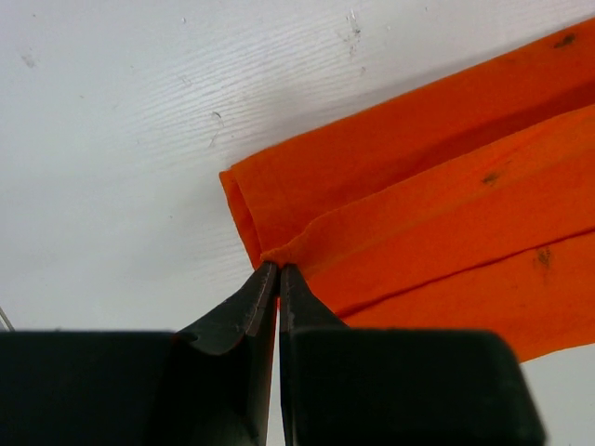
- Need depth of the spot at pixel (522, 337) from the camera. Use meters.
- 0.271 m
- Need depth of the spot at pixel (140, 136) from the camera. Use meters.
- 0.224 m
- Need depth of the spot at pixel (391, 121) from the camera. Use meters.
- 0.222 m
